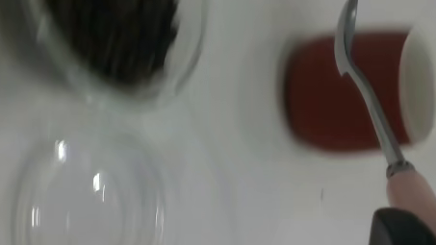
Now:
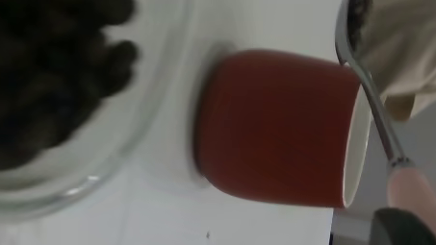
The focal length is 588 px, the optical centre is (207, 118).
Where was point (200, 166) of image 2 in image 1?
[296, 136]
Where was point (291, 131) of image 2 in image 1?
[354, 91]
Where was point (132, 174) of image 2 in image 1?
[238, 146]
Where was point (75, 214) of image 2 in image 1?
[200, 176]
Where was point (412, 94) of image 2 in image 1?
out of view
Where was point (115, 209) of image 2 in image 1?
[231, 172]
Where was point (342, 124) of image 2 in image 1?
[392, 76]
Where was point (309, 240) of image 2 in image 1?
out of view
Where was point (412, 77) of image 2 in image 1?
out of view
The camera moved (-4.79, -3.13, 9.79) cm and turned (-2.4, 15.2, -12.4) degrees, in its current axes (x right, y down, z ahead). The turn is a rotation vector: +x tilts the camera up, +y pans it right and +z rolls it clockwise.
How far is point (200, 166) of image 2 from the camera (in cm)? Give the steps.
Same point in image 1: (296, 136)
Lens distortion: small
Without the rotation = (296, 136) rotated by (2.4, -15.2, 12.4) degrees = (137, 113)
Disparity in x = 137 - 200 = -63 px
Pixels from centre = 137 - 207 = -70 px
Depth = (focal length * move right - pixels from centre * move ahead) / disparity = (588 * (-4.79) - (-70) * 9.79) / (-63) = (-2816.52 - (-685.3)) / (-63) = -2131.22 / (-63) = 33.8 cm
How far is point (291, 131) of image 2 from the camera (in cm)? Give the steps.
Same point in image 1: (354, 91)
Lens distortion: small
Without the rotation = (354, 91) rotated by (2.4, -15.2, 12.4) degrees = (201, 82)
Disparity in x = 201 - 291 = -90 px
Pixels from centre = 201 - 207 = -6 px
Depth = (focal length * move right - pixels from centre * move ahead) / disparity = (588 * (-4.79) - (-6) * 9.79) / (-90) = (-2816.52 - (-58.74)) / (-90) = -2757.78 / (-90) = 30.6 cm
